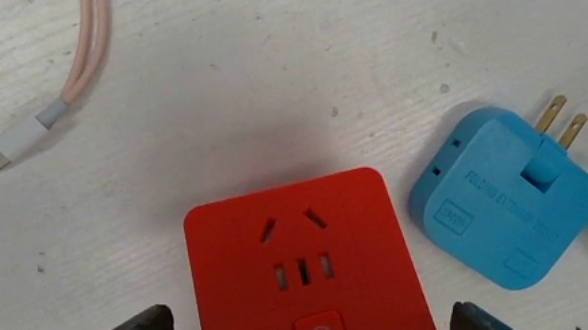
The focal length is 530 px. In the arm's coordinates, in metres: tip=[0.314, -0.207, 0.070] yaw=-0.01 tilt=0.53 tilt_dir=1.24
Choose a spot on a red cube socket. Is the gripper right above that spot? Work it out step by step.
Red cube socket: pixel (314, 313)
Going straight down, the gripper lands at: (313, 309)
Offset right in the image ≈ -0.001 m
Offset up in the image ≈ 0.003 m
Image right, in the arm's axes = (cos(yaw), sin(yaw)) = (cos(-0.01), sin(-0.01)) = (1.000, -0.010)
Image up, in the arm's axes = (-sin(yaw), cos(yaw)) = (0.010, 1.000)
Move = offset right · image right + offset up · image up = -0.001 · (1.000, -0.010) + 0.003 · (0.010, 1.000) = (-0.001, 0.003) m
Goal = tip + move = (0.314, -0.207) + (-0.001, 0.003) = (0.313, -0.204) m
Distance to move = √((-0.001)² + 0.003²) = 0.003 m
Lined up (within 0.02 m)? 0.003 < 0.02, so yes
